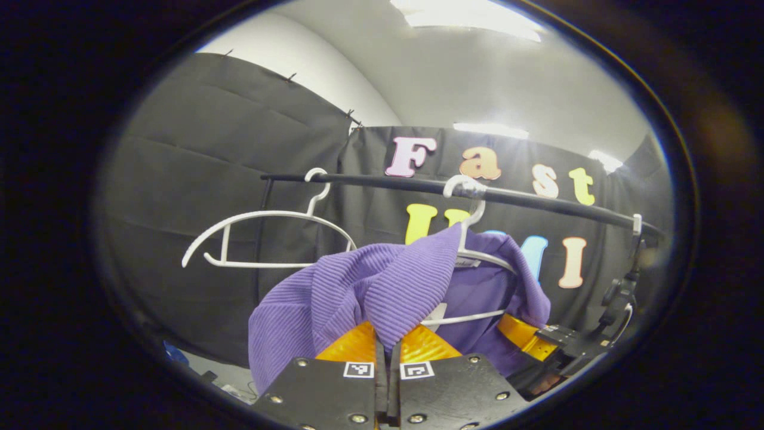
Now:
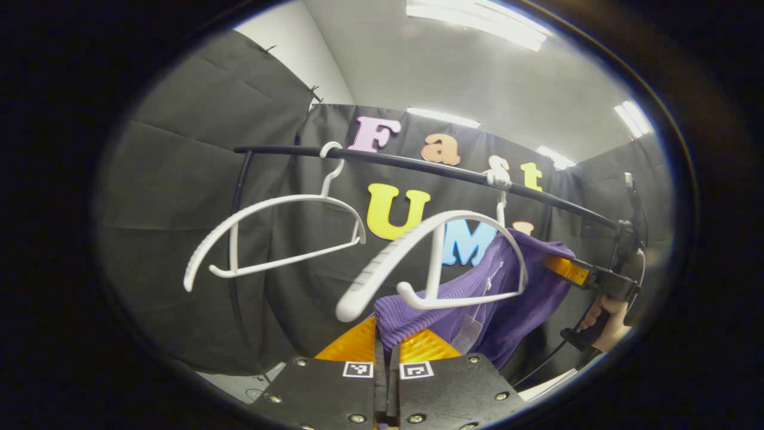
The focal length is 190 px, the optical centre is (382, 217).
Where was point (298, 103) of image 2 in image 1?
[336, 128]
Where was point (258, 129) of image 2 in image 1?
[298, 156]
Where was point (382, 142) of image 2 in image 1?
[419, 161]
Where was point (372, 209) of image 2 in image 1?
[410, 230]
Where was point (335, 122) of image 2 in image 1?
[373, 144]
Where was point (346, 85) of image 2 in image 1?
[389, 106]
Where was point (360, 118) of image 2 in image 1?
[396, 139]
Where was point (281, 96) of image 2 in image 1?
[318, 123]
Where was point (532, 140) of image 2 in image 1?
[583, 144]
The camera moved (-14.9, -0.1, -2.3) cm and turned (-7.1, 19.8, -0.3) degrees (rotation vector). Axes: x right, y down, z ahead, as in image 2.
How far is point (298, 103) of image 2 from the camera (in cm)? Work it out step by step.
In image 1: (336, 128)
Lens distortion: too large to triangulate
Depth by eye ≈ 101.4 cm
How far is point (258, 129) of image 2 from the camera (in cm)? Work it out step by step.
In image 1: (298, 156)
Lens distortion: too large to triangulate
Depth by eye ≈ 77.1 cm
